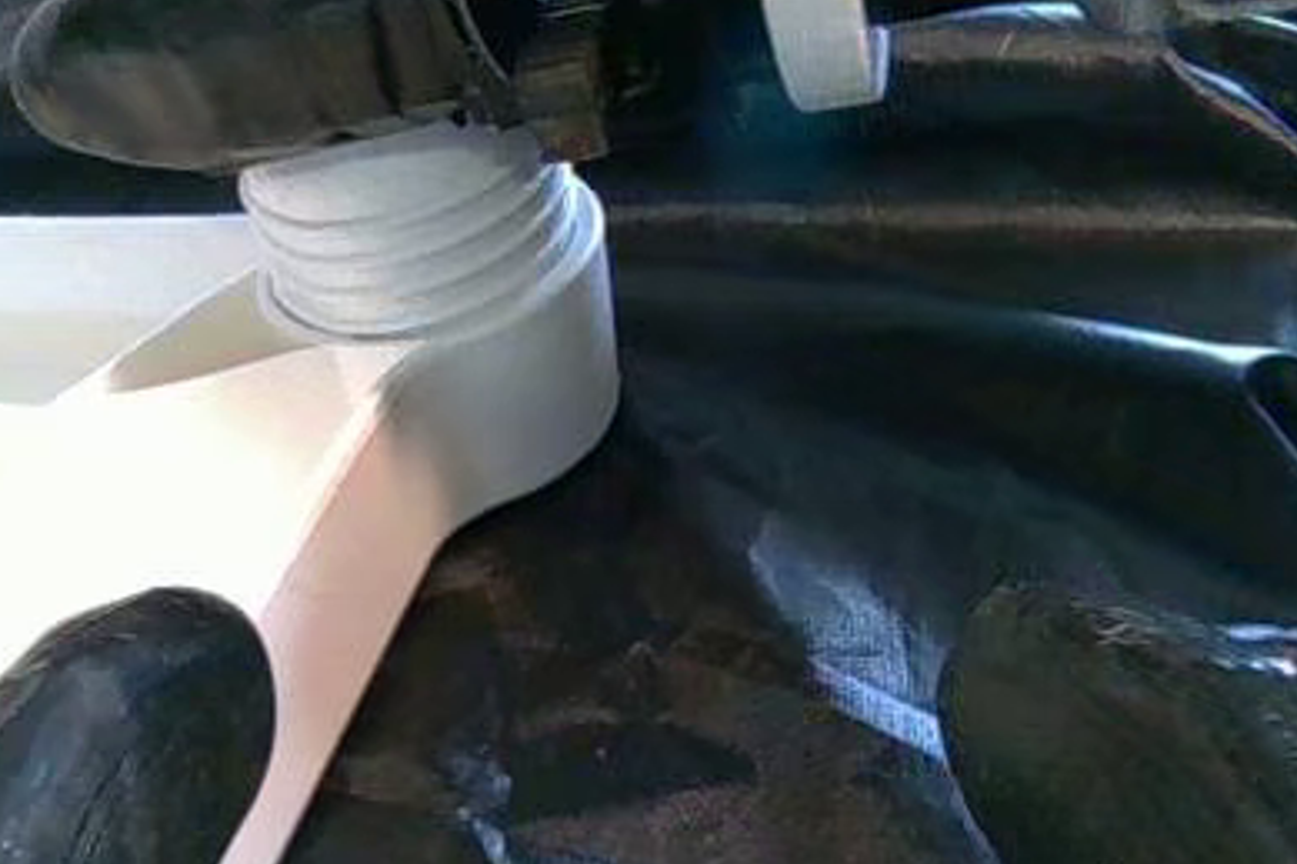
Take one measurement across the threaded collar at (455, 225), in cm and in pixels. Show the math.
True size ≈ 4.5 cm
Edge pixels: (272, 264), (576, 200)
Apparent size = √((576 − 272)² + (264 − 200)²) = 311 px
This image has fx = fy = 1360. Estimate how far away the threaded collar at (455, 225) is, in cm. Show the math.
Distance = focal length × true size / apparent size = 1360 × 4.5 / 311 = 19.7 cm
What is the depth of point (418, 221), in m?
0.18
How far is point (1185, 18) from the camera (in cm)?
13.4
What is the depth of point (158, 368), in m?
0.20
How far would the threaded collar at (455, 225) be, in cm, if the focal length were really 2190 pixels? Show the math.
Distance = focal length × true size / apparent size = 2190 × 4.5 / 311 = 31.7 cm
